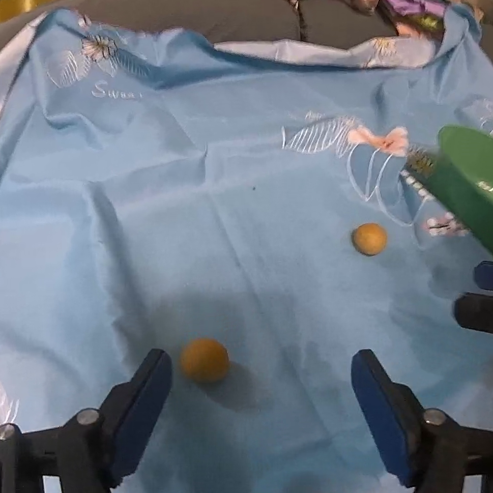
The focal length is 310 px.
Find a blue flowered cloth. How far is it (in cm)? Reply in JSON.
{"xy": [131, 193], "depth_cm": 23.7}
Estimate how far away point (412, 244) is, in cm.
25.3
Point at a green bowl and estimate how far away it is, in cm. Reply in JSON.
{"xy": [490, 185], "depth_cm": 32.3}
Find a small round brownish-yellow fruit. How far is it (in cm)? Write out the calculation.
Location: (204, 358)
Edge pixels: (179, 360), (229, 360)
Size in the image = 229 - 179 = 50 px
Real size ~ 2.7 cm
Distance from the camera = focal length * real size / size in the image = 310 * 2.7 / 50 = 16.7 cm
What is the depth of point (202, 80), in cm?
44.6
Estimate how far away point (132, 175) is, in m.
0.23
